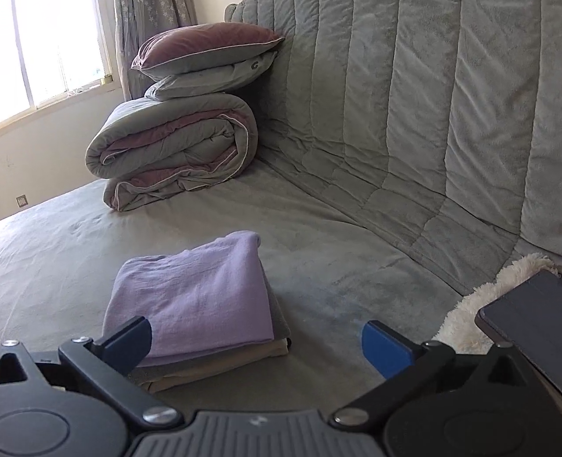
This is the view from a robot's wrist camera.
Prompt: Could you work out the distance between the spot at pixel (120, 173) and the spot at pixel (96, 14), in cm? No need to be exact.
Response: Around 197 cm, point to point.

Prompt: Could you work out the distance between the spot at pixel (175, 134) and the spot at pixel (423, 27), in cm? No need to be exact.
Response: Around 70 cm, point to point.

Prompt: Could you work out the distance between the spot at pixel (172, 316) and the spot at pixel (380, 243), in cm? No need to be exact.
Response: Around 31 cm, point to point.

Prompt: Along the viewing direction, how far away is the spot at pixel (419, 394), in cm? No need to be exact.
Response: About 6 cm.

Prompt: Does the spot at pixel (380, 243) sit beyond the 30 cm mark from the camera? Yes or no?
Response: Yes.

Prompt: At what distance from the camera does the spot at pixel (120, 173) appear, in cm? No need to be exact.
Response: About 85 cm from the camera.

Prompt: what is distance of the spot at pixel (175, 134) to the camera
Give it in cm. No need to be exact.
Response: That's 87 cm.

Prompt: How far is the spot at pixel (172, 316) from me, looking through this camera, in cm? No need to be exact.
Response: The depth is 31 cm.

